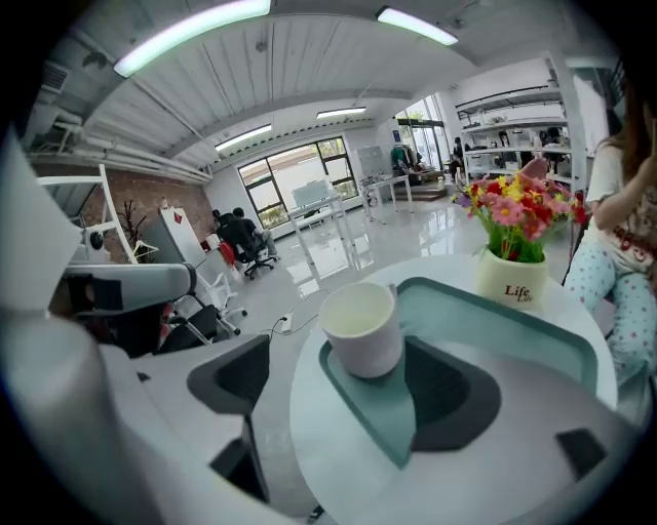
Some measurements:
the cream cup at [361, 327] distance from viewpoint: 0.13 metres
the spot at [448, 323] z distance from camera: 0.19 metres
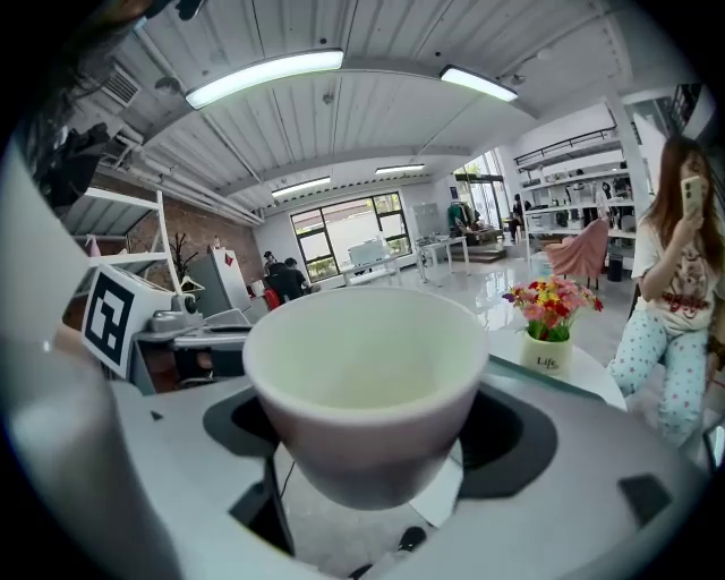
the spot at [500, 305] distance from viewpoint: 1.73 metres
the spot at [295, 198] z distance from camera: 4.13 metres
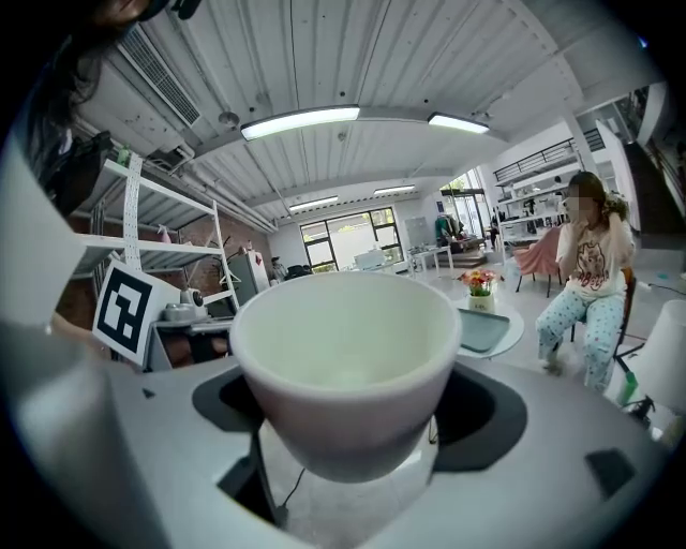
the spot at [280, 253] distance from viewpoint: 4.71 metres
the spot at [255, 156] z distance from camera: 1.90 metres
